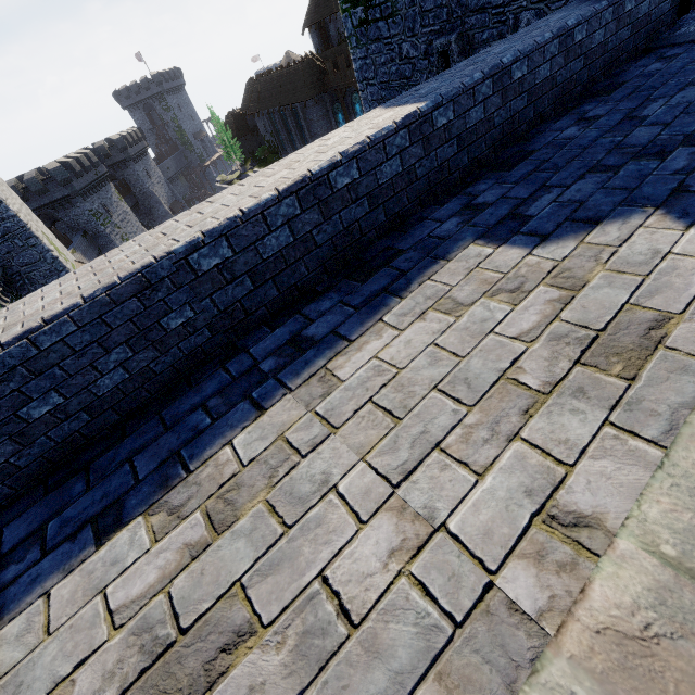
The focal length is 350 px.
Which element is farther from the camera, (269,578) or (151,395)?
(151,395)

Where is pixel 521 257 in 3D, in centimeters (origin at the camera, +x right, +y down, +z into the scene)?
(149, -77, 297)

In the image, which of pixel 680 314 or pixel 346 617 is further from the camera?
pixel 680 314

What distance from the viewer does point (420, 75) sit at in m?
10.0

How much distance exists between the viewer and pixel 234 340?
332 centimetres

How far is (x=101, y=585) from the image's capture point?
1965mm

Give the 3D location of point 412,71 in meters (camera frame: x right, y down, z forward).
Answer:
(1.89, -8.07, 10.15)

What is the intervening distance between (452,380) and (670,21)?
9.15m

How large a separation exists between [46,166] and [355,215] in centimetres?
5019

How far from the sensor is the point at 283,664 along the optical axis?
4.79ft

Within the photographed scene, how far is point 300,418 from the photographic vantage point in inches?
94.1

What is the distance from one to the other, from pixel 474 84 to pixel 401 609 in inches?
197

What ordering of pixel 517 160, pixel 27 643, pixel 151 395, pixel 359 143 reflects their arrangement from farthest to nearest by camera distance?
pixel 517 160 > pixel 359 143 > pixel 151 395 > pixel 27 643

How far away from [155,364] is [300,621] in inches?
89.3

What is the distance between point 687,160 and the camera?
3271 millimetres

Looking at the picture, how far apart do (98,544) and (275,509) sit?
1231mm

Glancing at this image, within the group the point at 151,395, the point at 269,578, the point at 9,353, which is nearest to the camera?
the point at 269,578

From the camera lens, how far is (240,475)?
7.36 ft

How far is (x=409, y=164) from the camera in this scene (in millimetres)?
3855

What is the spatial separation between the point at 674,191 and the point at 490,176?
187 cm

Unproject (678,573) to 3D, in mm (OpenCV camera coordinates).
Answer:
(509, 349, 535)

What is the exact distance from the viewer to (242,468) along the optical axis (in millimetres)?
2285

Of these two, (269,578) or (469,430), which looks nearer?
(269,578)
